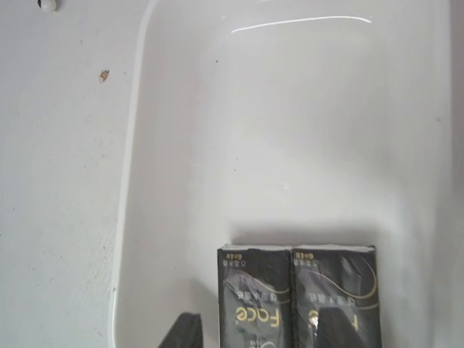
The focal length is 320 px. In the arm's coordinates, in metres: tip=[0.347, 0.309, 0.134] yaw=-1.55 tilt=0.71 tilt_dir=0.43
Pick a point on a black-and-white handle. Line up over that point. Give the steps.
Black-and-white handle: at (46, 1)
Spot straight below the gripper: (292, 259)
Error right in the image ≈ -0.233 m
Error up in the image ≈ 0.206 m
Image right, in the arm's axes = (cos(yaw), sin(yaw)) = (cos(-1.55), sin(-1.55)) = (0.021, -1.000)
Image up, in the arm's axes = (-sin(yaw), cos(yaw)) = (1.000, 0.021)
Move = error right × image right + error up × image up = -0.233 × (0.021, -1.000) + 0.206 × (1.000, 0.021) = (0.201, 0.237) m
Goal = tip + move = (0.347, 0.309) + (0.201, 0.237) = (0.548, 0.546) m
Distance to move = √(0.201² + 0.237²) = 0.311 m
Lined up before moving (within 0.02 m)? 0.311 ≥ 0.02, so no
